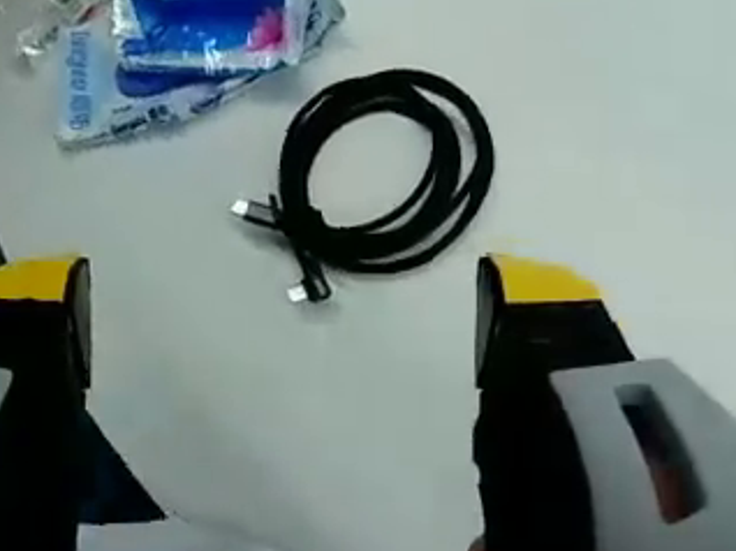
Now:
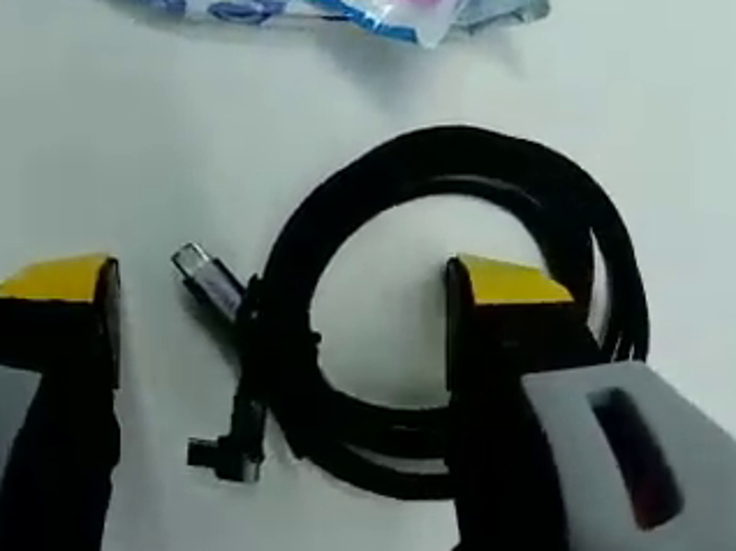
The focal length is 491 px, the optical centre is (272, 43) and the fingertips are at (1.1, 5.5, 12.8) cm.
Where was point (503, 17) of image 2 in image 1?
[328, 27]
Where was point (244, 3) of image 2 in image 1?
[205, 98]
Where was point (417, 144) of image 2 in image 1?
[331, 96]
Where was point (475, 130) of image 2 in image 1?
[354, 79]
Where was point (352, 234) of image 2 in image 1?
[313, 158]
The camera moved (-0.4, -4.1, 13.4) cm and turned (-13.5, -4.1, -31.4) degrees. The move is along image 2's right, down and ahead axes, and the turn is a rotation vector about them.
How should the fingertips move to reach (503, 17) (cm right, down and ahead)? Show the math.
Same point in image 1: (328, 27)
Lens distortion: too large to triangulate
Estimated depth: about 14.7 cm
Right of the camera: about 7.5 cm
Down from the camera: about -0.9 cm
Offset = (right, down, depth) - fingertips = (7.5, -0.9, 14.7) - (1.1, 5.5, 12.8) = (6.4, -6.4, 1.9) cm
Between the fingers? no
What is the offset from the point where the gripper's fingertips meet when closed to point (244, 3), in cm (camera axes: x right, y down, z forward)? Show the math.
Same point in image 1: (205, 98)
Lens distortion: small
Corrected for the turn = (205, 98) rotated by (13.5, 4.1, 31.4) degrees = (251, -46)
Shift in y = -46 - 3 = -49 px
Pixels from centre = -46 - 43 = -89 px
Depth = (focal length * move down - pixels from centre * move ahead) / shift = (491 * (-4.1) - (-89) * 13.4) / (-49) = (-2013.1 - (-1192.6)) / (-49) = -820.5 / (-49) = 16.7 cm
Right of the camera = (x - centre x) * depth / focal length = (244 - 272) * 16.7 / 491 = -1.0 cm
Down from the camera = (y - centre y) * depth / focal length = (3 - 43) * 16.7 / 491 = -1.4 cm
Offset = (right, down, depth) - fingertips = (-1.0, -1.4, 16.7) - (1.1, 5.5, 12.8) = (-2.1, -6.9, 3.9) cm
Between the fingers? no
